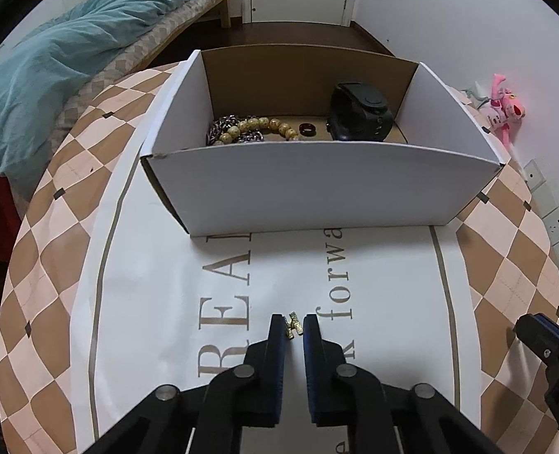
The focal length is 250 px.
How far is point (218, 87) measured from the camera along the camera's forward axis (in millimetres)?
176

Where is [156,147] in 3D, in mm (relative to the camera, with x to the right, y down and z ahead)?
(-52, -35, 95)

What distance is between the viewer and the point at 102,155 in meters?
0.192

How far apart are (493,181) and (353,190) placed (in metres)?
0.195

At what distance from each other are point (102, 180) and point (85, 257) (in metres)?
0.071

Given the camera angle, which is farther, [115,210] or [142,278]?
[115,210]

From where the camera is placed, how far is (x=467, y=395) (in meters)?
0.098

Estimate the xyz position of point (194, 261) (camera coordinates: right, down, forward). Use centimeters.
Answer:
(-5.0, 1.9, 14.2)

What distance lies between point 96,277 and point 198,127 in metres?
0.122

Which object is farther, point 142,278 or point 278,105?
point 278,105

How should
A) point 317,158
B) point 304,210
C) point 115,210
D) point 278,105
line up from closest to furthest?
1. point 317,158
2. point 304,210
3. point 115,210
4. point 278,105

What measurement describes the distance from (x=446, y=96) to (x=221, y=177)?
16.1cm

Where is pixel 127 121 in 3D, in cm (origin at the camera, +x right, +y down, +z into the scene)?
(-15.9, -11.5, 21.6)

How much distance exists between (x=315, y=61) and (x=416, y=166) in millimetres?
120

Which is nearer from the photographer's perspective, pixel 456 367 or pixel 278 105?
pixel 456 367

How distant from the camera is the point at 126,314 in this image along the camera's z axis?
0.124 meters

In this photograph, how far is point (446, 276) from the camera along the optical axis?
0.453 ft

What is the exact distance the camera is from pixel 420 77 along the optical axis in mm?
157

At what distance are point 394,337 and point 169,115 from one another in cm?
16.5

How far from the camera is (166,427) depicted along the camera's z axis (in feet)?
0.147

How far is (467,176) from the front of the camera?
10.6cm

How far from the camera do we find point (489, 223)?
0.527ft

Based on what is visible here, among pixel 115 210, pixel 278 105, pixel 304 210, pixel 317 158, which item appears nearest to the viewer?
pixel 317 158
